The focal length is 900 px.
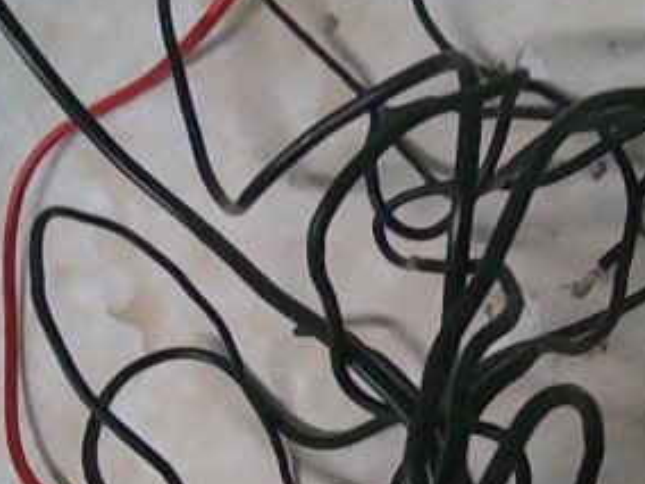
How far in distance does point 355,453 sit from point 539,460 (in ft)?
0.13

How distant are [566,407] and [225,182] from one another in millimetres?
102

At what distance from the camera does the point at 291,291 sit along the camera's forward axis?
17.5 centimetres

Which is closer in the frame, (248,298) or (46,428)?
(248,298)

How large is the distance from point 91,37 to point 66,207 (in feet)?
0.16

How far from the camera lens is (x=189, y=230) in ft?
0.65

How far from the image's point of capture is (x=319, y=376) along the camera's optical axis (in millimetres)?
164

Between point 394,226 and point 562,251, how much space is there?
35mm

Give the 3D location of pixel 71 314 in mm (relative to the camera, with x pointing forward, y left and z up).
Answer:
(242, 63, -19)

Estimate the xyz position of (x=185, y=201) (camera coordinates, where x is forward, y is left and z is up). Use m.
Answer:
(0.211, 0.030, 0.009)

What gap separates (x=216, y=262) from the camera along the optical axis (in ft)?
0.65

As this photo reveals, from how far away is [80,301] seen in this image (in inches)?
9.40

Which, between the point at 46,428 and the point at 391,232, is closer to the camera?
the point at 391,232

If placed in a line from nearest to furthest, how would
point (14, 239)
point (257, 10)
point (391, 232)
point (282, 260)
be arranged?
point (391, 232)
point (282, 260)
point (257, 10)
point (14, 239)

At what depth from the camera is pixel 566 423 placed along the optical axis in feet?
0.40

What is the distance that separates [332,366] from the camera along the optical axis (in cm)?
15.8

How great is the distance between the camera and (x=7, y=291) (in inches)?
10.58

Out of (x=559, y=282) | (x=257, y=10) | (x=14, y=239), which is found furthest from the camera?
(x=14, y=239)

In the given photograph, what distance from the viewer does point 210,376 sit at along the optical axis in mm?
190

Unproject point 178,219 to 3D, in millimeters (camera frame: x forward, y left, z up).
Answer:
(204, 31, 4)

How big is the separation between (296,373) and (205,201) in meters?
0.05

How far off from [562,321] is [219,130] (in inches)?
4.12

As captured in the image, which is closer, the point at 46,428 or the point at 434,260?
the point at 434,260
